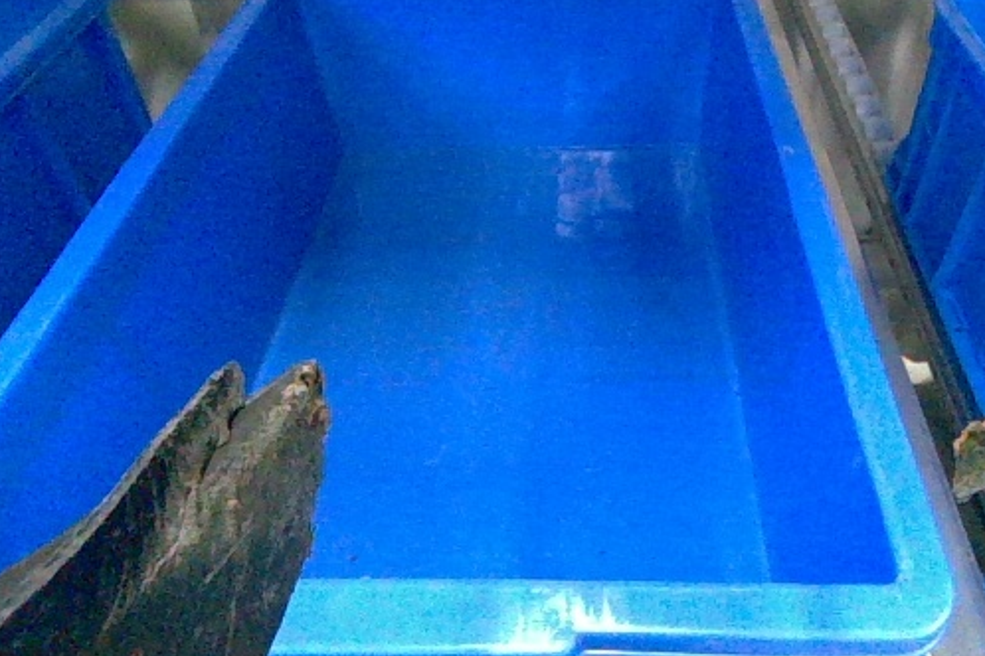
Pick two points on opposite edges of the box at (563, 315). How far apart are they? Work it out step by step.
Real span ≈ 35.7 cm
Endpoints: (6, 332), (866, 307)
Span in the image = √((866 - 6)² + (332 - 307)²) = 860 px
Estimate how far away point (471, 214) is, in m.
0.654
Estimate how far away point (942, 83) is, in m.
0.551
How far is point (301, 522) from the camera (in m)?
0.094
